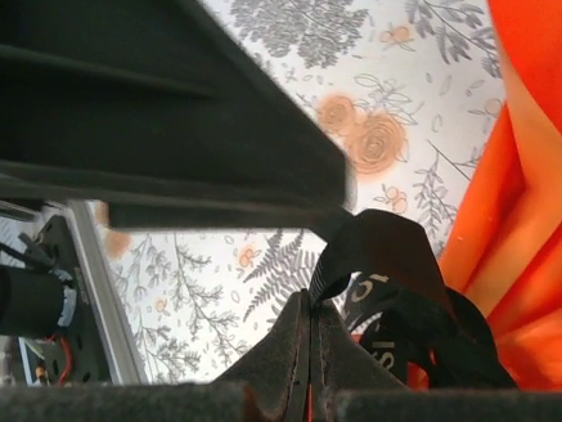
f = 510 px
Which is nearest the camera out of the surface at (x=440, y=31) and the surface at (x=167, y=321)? The surface at (x=440, y=31)
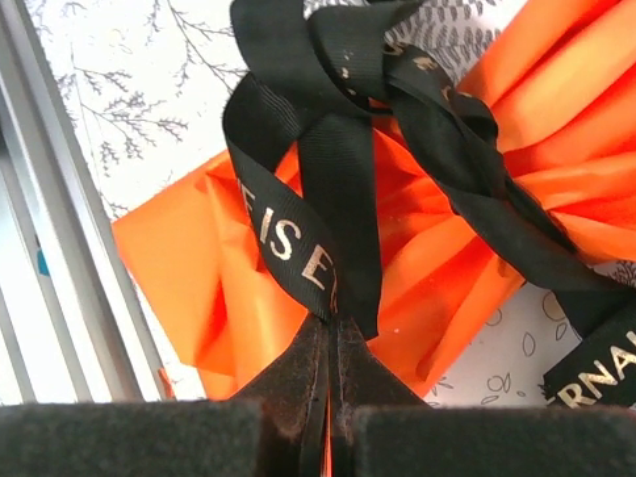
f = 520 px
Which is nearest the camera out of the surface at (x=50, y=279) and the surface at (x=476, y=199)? The surface at (x=476, y=199)
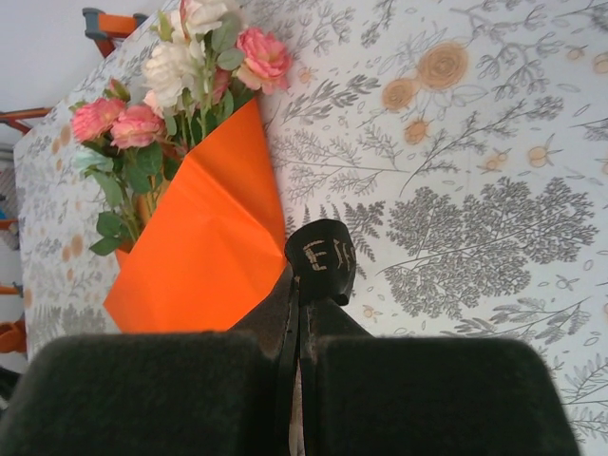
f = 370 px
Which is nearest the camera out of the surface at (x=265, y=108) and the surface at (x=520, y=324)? The surface at (x=520, y=324)
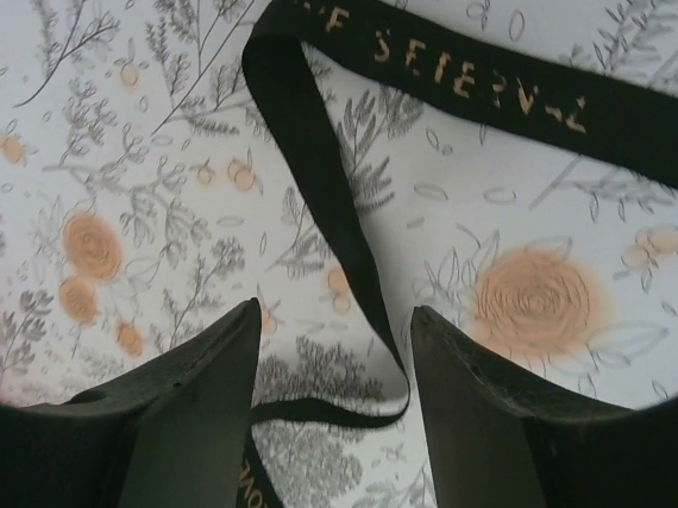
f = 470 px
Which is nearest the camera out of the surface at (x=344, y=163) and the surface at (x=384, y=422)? The surface at (x=344, y=163)
